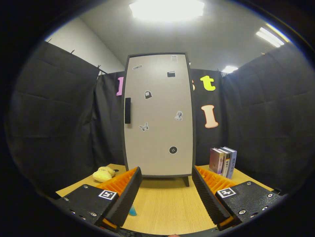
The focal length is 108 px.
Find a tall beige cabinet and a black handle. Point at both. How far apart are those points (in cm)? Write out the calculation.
Tall beige cabinet: pixel (158, 115), depth: about 50.9 cm
Black handle: pixel (127, 110), depth: about 49.4 cm
Offset across the image: about 15.3 cm
Depth offset = 50.9 - 49.4 = 1.5 cm
Straight-line distance = sqrt(offset across the image^2 + depth offset^2) = sqrt(15.3^2 + 1.5^2) = 15.4 cm
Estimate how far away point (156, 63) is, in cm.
51.2
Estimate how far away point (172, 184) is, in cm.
54.8
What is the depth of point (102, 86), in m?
1.187
